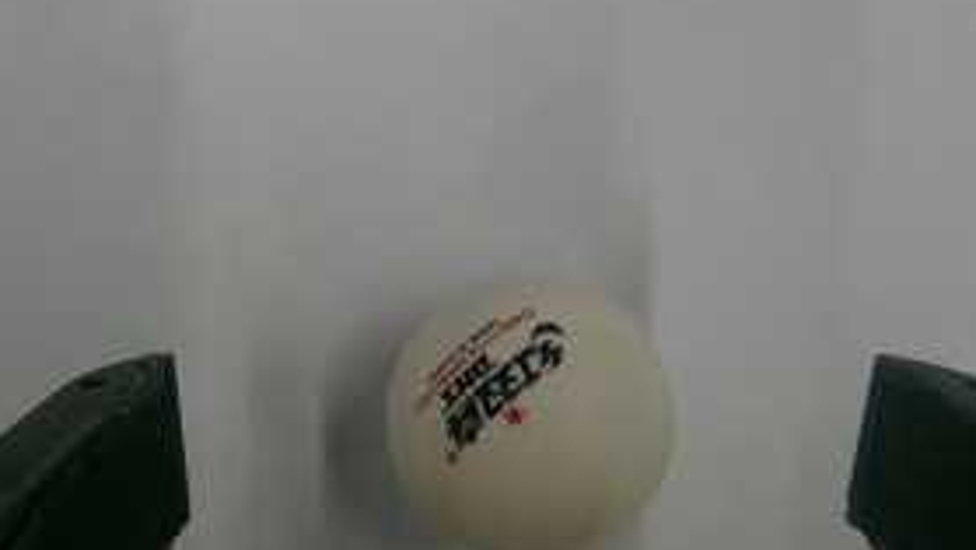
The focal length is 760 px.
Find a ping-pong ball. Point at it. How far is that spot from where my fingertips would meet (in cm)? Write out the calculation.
Where the fingertips would meet: pixel (516, 390), depth ≈ 11.4 cm
Ping-pong ball: pixel (529, 401), depth ≈ 9.2 cm
Ahead = object depth − fingertip depth = 9.2 − 11.4 = -2.2 cm
Right of the fingertips ≈ 0.0 cm
Down from the fingertips ≈ 0.0 cm
Distance = √(ahead² + right² + down²) = √((-2.2)² + 0.0² + 0.0²) = 2.2 cm
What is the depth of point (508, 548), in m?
0.100
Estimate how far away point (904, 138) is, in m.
0.135
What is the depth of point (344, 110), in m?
0.123
